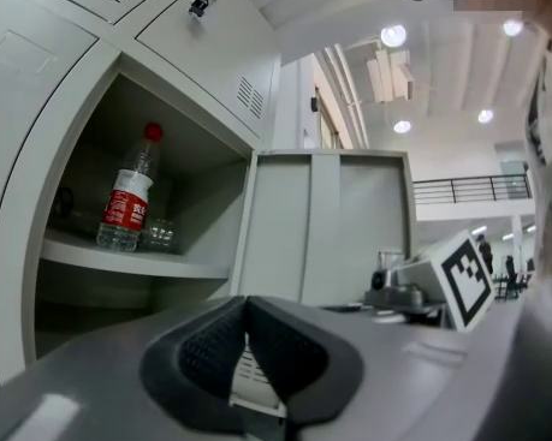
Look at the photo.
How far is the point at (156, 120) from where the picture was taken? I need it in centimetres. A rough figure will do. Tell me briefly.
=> Approximately 25 cm.
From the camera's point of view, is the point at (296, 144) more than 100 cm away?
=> yes
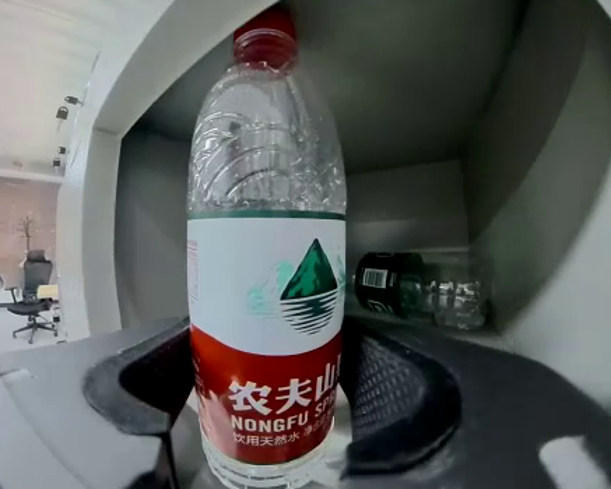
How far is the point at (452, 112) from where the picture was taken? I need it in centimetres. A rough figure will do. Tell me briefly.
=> Approximately 18 cm.
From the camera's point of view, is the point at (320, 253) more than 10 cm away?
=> no
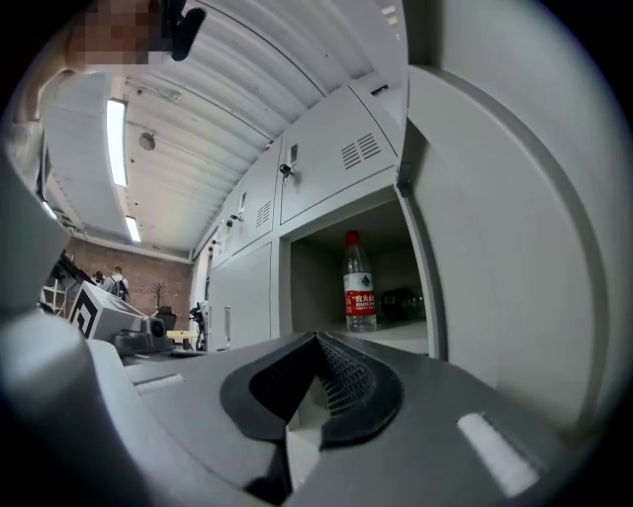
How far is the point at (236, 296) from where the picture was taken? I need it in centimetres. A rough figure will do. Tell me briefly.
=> Approximately 40 cm.
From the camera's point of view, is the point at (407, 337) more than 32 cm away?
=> no
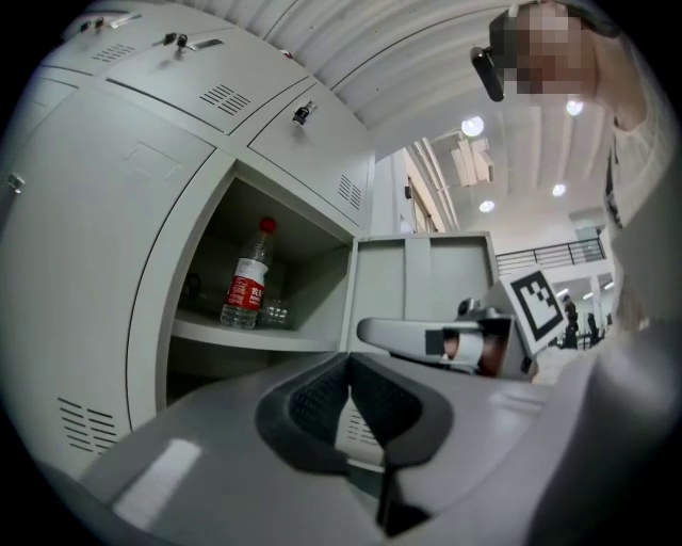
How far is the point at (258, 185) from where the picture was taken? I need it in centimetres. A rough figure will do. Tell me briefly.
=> Approximately 20 cm.
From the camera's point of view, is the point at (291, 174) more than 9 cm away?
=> yes
